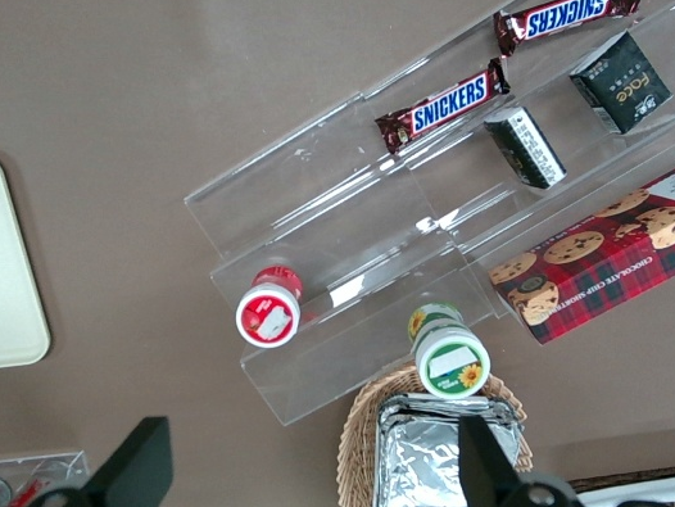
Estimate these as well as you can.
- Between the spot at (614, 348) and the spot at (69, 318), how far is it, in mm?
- About 640 mm, straight-line.
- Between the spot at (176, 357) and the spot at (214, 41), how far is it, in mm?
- About 358 mm, straight-line.
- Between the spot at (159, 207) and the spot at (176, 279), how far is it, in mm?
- About 84 mm, straight-line.
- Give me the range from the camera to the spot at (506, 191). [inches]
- Maybe 22.1 in.
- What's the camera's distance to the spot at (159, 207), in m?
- Maybe 0.566 m.
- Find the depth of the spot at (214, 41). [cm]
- 52.6 cm or so.
